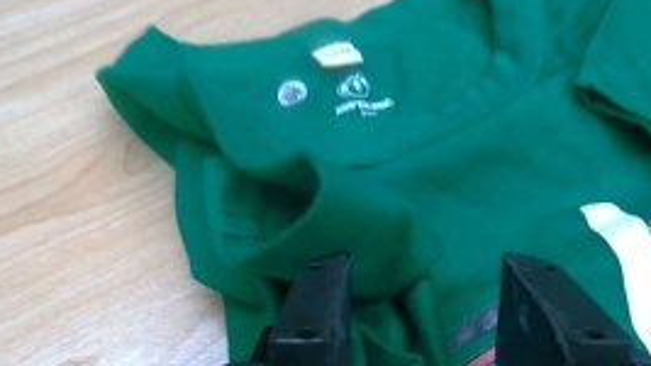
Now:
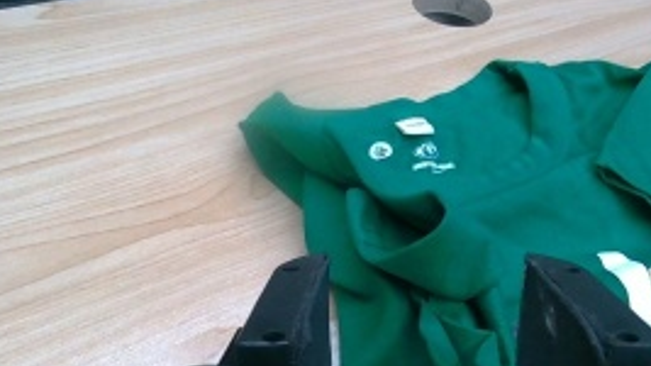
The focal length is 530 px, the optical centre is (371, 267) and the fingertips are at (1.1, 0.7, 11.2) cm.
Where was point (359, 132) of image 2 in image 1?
[265, 71]
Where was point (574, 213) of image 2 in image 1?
[548, 155]
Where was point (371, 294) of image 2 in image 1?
[259, 301]
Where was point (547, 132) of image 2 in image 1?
[514, 46]
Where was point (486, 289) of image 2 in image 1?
[412, 283]
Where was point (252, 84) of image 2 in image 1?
[133, 18]
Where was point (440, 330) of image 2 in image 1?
[358, 341]
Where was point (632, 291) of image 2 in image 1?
[627, 259]
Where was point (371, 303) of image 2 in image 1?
[263, 313]
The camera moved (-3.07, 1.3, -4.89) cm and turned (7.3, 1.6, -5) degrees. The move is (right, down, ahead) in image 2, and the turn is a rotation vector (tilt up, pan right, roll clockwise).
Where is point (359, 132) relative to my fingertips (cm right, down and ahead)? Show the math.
Same point in image 1: (265, 71)
Lens distortion: small
Corrected for the turn = (265, 71) rotated by (-7.3, -1.6, 5) degrees = (268, 135)
Disparity in x = 268 − 359 = -91 px
Pixels from centre = 268 − 371 = -103 px
Depth = (focal length × move right − pixels from centre × move ahead) ÷ disparity = (530 × (-3.07) − (-103) × (-4.89)) ÷ (-91) = (-1627.1 − 503.67) ÷ (-91) = -2130.77 ÷ (-91) = 23.4 cm
Right of the camera = (x − centre x) × depth ÷ focal length = (359 − 371) × 23.4 ÷ 530 = -0.5 cm
Down from the camera = (y − centre y) × depth ÷ focal length = (132 − 267) × 23.4 ÷ 530 = -6.0 cm
From the fingertips = (right, down, depth) − fingertips = (-0.5, -6.0, 23.4) − (1.1, 0.7, 11.2) = (-1.6, -6.7, 12.2) cm
If I closed now, would that point be between the fingertips? no
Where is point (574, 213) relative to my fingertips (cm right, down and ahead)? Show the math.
Same point in image 1: (548, 155)
Lens distortion: small
Corrected for the turn = (548, 155) rotated by (-7.3, -1.6, 5) degrees = (535, 239)
Disparity in x = 535 − 574 = -39 px
Pixels from centre = 535 − 371 = 164 px
Depth = (focal length × move right − pixels from centre × move ahead) ÷ disparity = (530 × (-3.07) − 164 × (-4.89)) ÷ (-39) = (-1627.1 − (-801.96)) ÷ (-39) = -825.14 ÷ (-39) = 21.2 cm
Right of the camera = (x − centre x) × depth ÷ focal length = (574 − 371) × 21.2 ÷ 530 = 8.1 cm
Down from the camera = (y − centre y) × depth ÷ focal length = (213 − 267) × 21.2 ÷ 530 = -2.2 cm
From the fingertips = (right, down, depth) − fingertips = (8.1, -2.2, 21.2) − (1.1, 0.7, 11.2) = (7.0, -2.9, 10.0) cm
If I closed now, would that point be between the fingertips? no
